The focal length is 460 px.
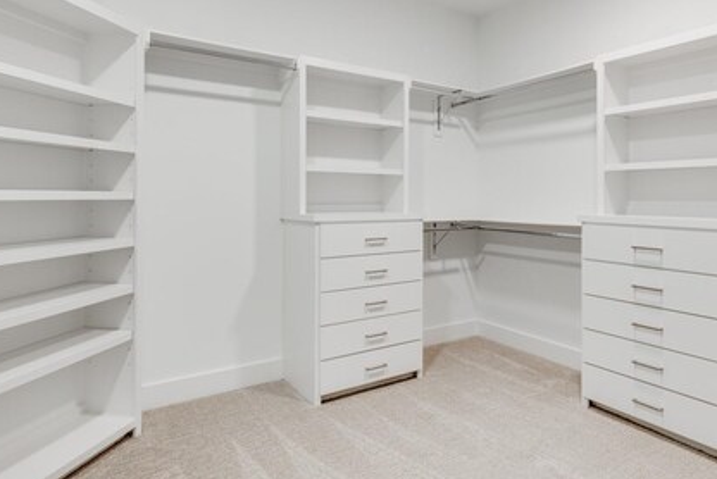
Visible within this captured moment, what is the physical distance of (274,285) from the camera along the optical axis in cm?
280

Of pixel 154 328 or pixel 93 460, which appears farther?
pixel 154 328

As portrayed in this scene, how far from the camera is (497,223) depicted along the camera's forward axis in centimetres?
301

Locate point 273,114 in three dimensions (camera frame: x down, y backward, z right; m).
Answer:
(-0.75, -2.70, -0.50)

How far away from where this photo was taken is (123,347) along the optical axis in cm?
216

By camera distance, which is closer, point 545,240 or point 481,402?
point 481,402

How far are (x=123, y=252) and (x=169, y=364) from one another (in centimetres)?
73

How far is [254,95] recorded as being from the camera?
2.63m

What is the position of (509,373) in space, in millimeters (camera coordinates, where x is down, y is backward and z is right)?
(806, -2826, 934)

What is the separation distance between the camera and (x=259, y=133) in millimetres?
2666

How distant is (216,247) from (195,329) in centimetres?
45

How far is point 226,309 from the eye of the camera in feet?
8.75

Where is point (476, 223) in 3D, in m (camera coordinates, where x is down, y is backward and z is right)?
(-0.13, -3.37, 0.89)

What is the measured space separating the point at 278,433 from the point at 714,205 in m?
2.36

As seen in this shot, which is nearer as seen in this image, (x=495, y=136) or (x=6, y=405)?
(x=6, y=405)

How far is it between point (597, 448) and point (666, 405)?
0.37 meters

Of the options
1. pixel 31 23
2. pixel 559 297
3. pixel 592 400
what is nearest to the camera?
pixel 31 23

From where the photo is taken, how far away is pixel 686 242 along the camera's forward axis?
185 cm

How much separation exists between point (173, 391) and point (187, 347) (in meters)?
0.23

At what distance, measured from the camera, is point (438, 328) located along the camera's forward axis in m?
3.42

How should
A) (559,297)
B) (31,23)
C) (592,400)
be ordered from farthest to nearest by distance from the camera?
(559,297) → (592,400) → (31,23)

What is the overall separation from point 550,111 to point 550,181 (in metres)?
0.48

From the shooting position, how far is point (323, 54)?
2.82 metres
